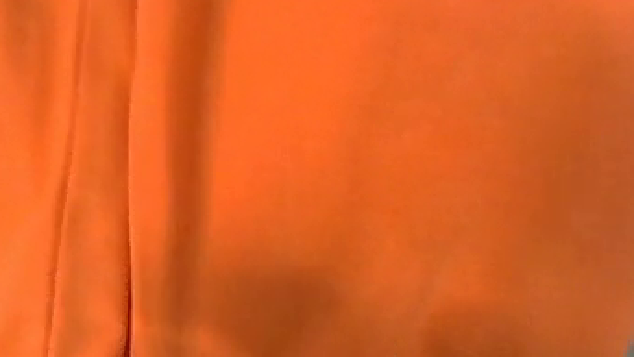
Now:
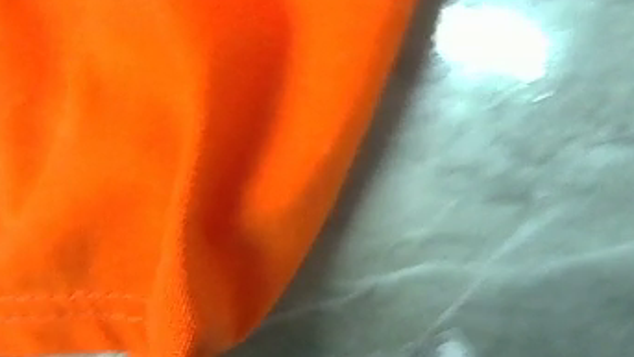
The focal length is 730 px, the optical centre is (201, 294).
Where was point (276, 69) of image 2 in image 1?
out of view
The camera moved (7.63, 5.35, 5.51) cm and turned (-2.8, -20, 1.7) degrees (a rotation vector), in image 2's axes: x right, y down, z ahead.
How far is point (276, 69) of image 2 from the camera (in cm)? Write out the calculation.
Match in image 1: out of view, so can't triangulate
Depth ≈ 10.7 cm
